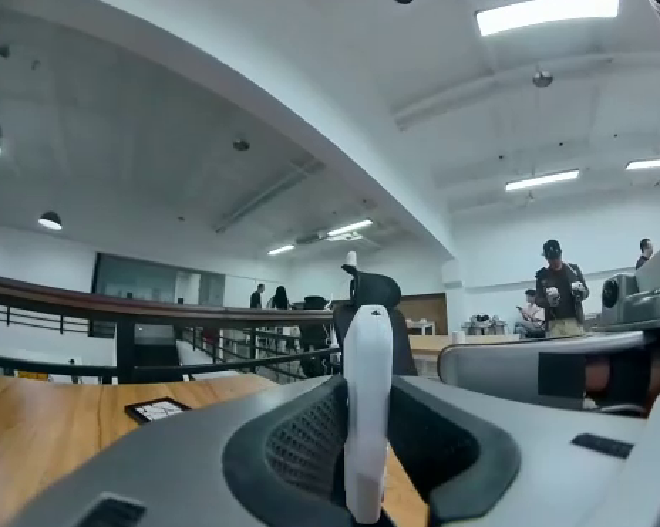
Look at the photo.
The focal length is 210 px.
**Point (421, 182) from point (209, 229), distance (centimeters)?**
540.3cm.

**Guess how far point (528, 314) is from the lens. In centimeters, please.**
291.1cm.

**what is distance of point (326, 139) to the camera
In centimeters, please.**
152.6cm.

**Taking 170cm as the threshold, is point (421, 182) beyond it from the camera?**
Yes.

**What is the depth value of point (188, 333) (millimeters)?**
5610mm.

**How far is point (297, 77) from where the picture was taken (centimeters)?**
136.7cm.

